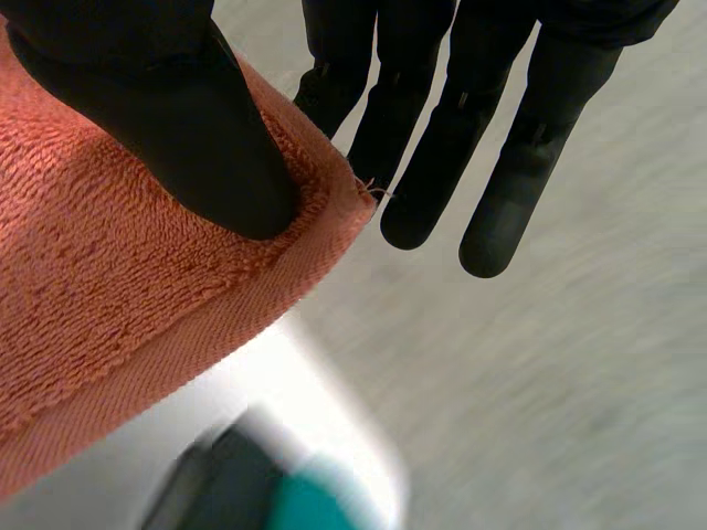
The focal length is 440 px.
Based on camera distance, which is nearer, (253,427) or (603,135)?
(253,427)

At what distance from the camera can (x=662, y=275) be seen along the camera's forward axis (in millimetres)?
491

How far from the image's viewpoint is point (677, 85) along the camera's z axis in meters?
0.443

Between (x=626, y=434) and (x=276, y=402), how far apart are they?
44.2 centimetres

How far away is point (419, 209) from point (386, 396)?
1.790 feet

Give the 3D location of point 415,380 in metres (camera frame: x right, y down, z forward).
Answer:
(0.093, 0.167, 0.611)

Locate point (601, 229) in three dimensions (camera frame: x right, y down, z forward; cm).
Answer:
(29.0, -3.7, 49.8)

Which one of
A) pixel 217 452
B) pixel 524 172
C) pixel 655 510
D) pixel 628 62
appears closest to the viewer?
pixel 524 172

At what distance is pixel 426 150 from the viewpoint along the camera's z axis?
12.7cm

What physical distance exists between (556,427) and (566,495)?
0.337 feet

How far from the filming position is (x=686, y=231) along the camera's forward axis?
47.3 centimetres

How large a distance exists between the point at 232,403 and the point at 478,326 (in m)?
0.320

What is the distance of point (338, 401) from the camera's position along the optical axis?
63.5 centimetres

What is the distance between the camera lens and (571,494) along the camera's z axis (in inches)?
22.99

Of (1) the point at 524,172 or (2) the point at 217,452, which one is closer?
(1) the point at 524,172

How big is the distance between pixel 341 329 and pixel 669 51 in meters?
0.495

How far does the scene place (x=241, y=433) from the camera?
1.044 ft

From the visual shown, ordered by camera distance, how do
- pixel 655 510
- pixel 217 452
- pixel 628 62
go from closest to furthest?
pixel 217 452
pixel 628 62
pixel 655 510

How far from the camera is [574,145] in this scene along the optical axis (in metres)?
0.484

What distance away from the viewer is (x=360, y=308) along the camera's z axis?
61.2 centimetres

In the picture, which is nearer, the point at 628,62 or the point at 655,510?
the point at 628,62

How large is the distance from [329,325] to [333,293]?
49 mm

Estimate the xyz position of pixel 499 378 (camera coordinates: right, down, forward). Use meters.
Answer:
(0.200, 0.155, 0.577)
